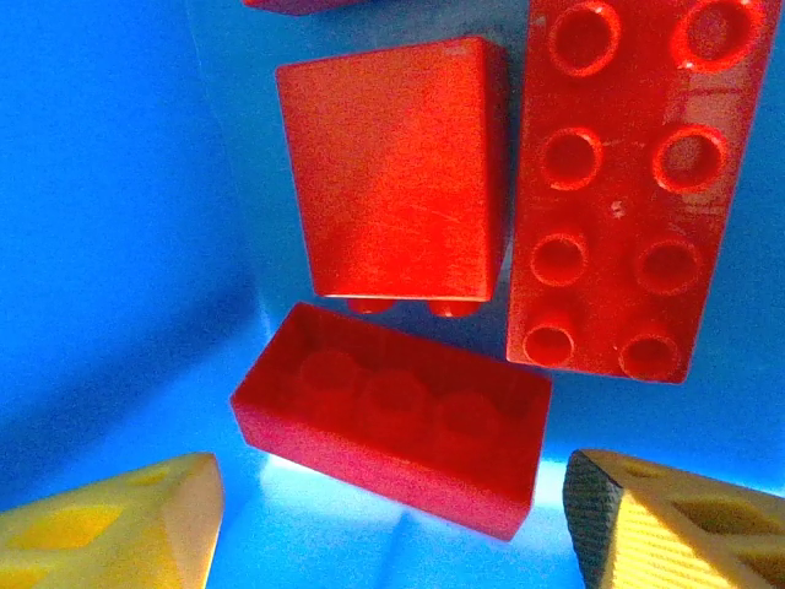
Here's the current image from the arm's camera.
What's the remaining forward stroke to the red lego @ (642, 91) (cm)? 0.5cm.
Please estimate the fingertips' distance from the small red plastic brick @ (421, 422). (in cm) 1.4cm.
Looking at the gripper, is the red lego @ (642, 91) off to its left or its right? Right.
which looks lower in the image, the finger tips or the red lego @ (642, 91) The finger tips.
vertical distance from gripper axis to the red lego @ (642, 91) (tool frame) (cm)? 6.9cm up.
